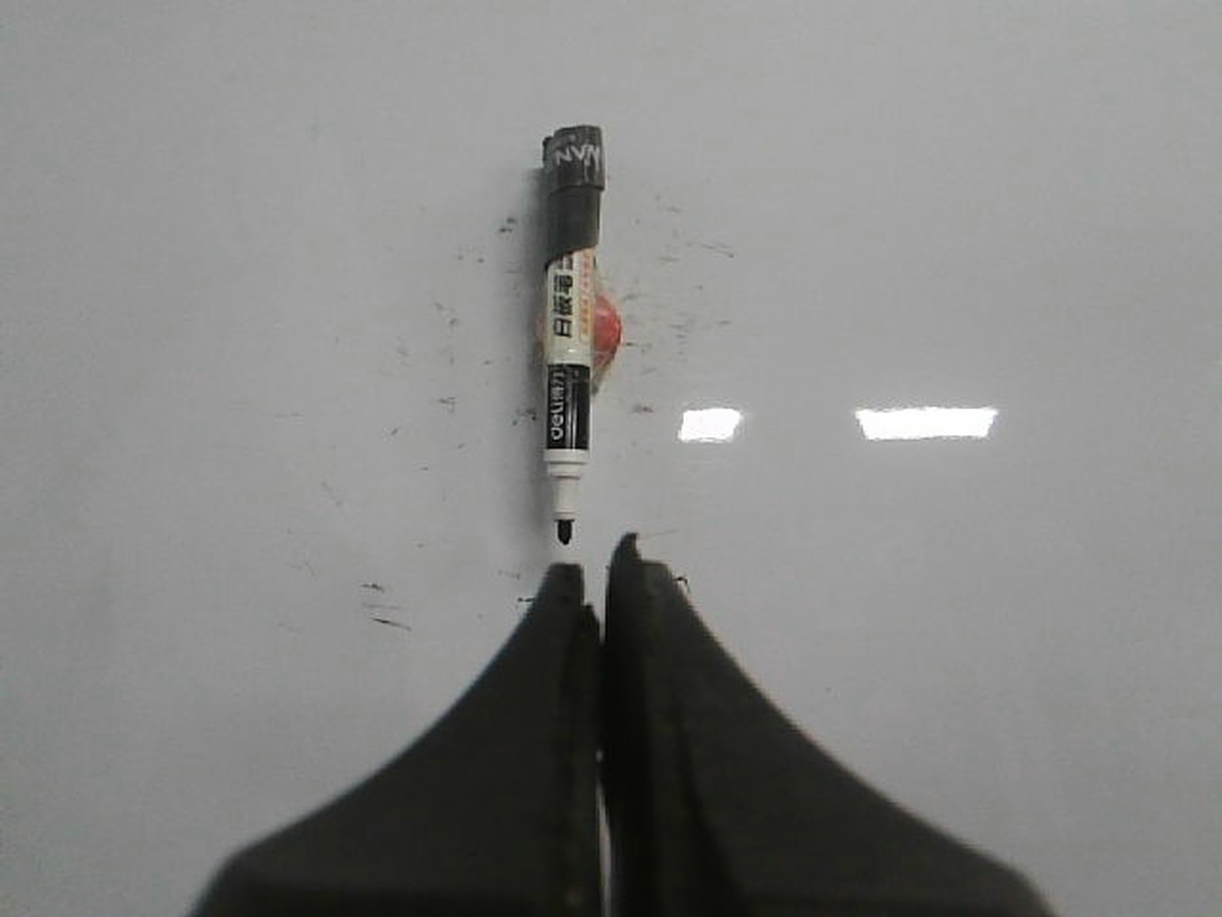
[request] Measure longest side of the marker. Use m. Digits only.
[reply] 0.129
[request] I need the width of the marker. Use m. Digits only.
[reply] 0.016
